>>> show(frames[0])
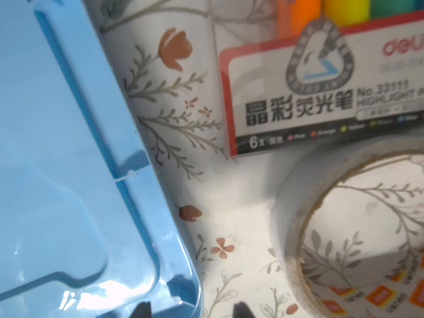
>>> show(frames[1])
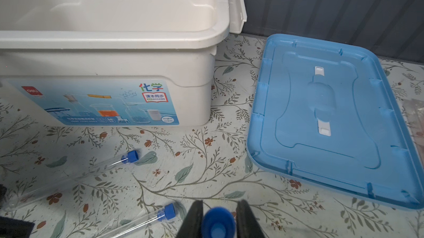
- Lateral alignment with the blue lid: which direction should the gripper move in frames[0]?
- Left
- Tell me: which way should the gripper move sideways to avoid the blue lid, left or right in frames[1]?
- Left
